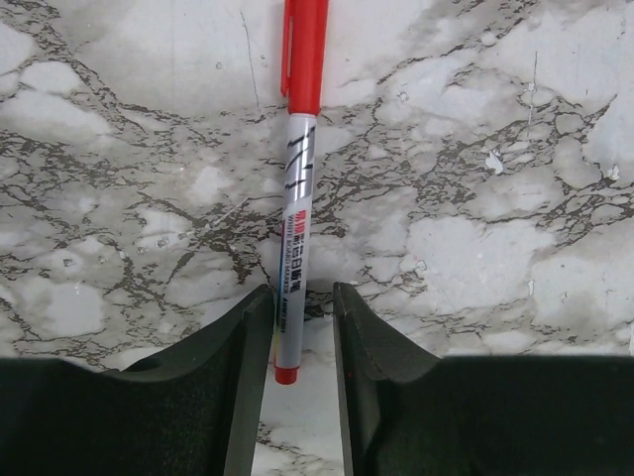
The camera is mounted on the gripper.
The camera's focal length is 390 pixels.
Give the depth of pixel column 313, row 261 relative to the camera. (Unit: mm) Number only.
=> 152
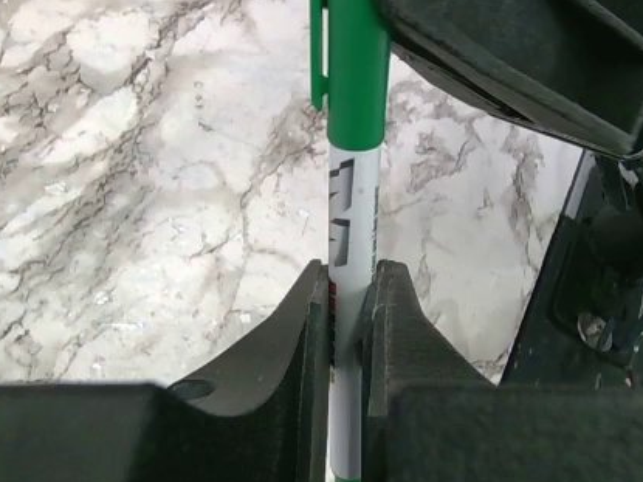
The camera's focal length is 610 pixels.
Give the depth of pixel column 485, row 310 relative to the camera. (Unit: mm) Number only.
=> 406
